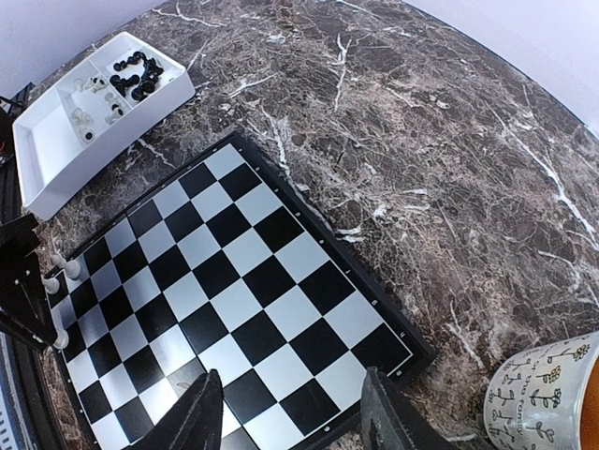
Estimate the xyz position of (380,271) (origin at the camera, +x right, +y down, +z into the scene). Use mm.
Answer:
(73, 37, 252)

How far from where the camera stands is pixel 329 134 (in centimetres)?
32.3

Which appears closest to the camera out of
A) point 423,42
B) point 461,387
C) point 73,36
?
point 461,387

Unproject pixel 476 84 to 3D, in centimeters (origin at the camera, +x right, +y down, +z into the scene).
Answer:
(23.6, -17.8, 33.3)

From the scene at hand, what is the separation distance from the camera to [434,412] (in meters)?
0.196

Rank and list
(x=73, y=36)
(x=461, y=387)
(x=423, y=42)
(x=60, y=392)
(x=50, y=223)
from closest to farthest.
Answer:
(x=461, y=387)
(x=60, y=392)
(x=50, y=223)
(x=423, y=42)
(x=73, y=36)

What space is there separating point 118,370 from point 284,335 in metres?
0.146

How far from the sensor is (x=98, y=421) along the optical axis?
205 millimetres

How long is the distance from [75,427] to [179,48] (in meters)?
0.546

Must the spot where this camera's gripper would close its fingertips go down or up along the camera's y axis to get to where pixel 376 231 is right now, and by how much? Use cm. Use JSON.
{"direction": "up", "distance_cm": 4.7}

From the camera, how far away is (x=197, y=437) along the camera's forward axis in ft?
0.223

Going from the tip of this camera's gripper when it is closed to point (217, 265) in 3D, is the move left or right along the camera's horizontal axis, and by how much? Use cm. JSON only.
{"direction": "left", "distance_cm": 6.0}

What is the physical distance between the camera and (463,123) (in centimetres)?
30.8

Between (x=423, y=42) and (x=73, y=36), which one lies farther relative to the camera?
(x=73, y=36)

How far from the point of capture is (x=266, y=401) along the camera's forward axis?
8.03 inches

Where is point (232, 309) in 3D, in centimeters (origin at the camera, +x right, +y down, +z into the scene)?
(-4.5, 6.4, 23.8)

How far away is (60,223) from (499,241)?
48.0 cm

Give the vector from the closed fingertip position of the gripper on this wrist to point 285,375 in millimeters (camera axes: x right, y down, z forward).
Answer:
(-4, 54, 118)

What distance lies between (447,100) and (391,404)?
1.168ft

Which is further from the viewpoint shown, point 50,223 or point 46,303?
point 50,223

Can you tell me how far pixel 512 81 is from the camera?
1.086 ft

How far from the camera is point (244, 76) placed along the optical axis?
0.390 metres

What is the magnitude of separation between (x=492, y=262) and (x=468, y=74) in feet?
0.845

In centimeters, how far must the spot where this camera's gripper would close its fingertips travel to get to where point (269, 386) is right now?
13.2

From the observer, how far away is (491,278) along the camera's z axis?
9.17 inches

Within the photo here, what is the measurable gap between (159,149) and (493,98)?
412 millimetres

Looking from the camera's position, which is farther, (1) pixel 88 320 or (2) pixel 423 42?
(2) pixel 423 42
